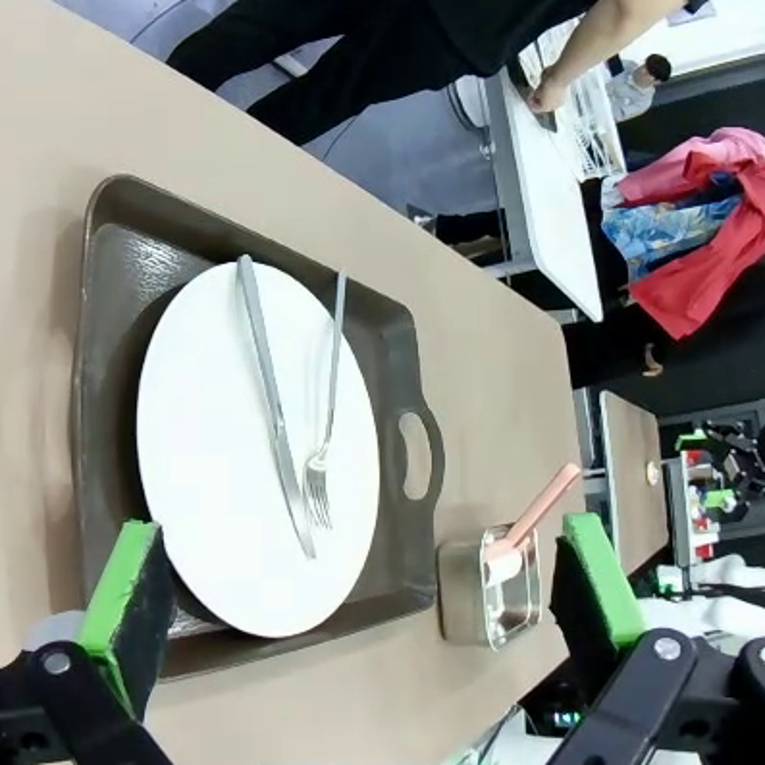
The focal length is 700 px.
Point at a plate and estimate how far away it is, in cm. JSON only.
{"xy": [220, 486], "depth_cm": 42.9}
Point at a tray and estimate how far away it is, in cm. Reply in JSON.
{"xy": [124, 274], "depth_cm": 41.2}
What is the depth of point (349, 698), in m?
0.518
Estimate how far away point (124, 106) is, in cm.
43.5
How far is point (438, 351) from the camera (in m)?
0.785
